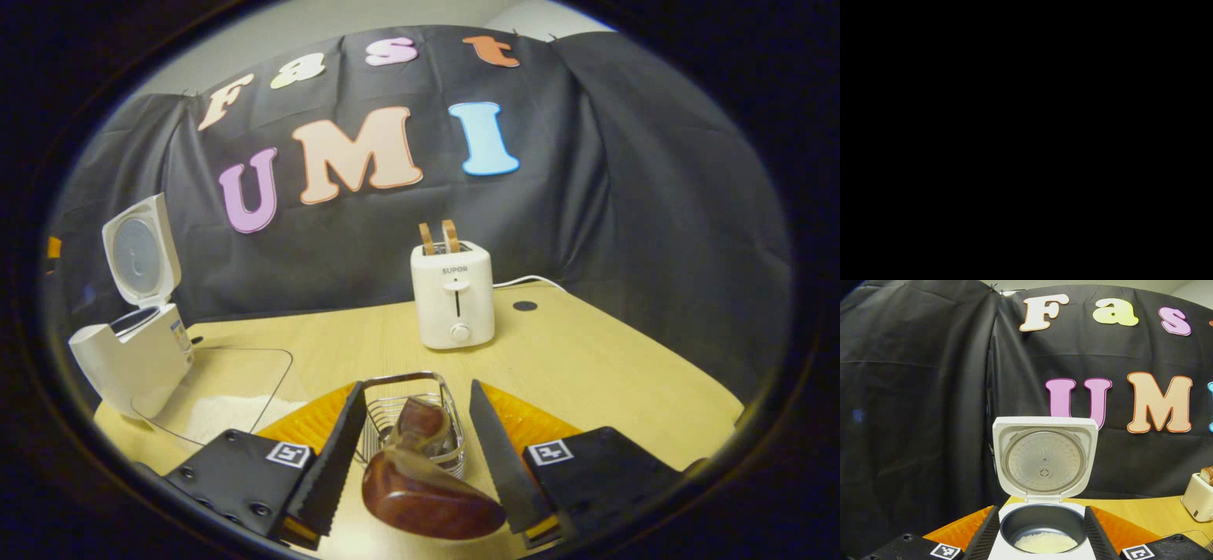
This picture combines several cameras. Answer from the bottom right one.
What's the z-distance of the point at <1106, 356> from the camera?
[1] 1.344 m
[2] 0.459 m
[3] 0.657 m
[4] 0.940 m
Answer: [3]
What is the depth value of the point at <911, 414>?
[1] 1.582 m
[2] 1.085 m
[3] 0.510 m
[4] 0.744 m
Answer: [3]
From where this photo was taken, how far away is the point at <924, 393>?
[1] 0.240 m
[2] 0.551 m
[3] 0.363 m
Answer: [2]
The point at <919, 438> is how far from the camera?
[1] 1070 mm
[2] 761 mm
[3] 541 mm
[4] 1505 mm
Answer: [3]
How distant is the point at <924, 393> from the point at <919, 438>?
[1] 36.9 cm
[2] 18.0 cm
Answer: [2]
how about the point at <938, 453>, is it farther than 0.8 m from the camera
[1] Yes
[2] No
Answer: [2]
